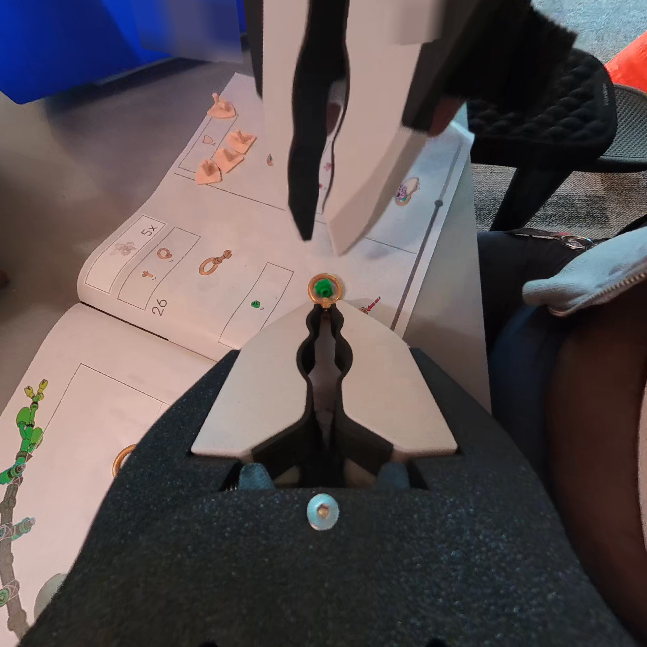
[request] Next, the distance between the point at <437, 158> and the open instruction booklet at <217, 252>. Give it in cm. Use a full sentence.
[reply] As the crow flies, the point at <437, 158> to the open instruction booklet at <217, 252> is 15.0 centimeters.
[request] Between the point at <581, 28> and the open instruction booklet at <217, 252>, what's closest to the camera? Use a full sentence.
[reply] Looking at the point at <581, 28> and the open instruction booklet at <217, 252>, what sits nearer the lens is the open instruction booklet at <217, 252>.
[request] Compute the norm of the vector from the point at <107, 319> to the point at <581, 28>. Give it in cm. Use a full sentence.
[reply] A string stretched from the point at <107, 319> to the point at <581, 28> would measure 200.3 centimeters.
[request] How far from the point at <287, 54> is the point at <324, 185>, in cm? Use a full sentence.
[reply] The real-world distance between the point at <324, 185> and the point at <287, 54> is approximately 8.2 centimeters.
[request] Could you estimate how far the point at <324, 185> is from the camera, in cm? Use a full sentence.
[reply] From the lens, the point at <324, 185> is about 17.3 centimeters away.
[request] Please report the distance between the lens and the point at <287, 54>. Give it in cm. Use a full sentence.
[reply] From where the picture was taken, the point at <287, 54> is about 9.3 centimeters away.
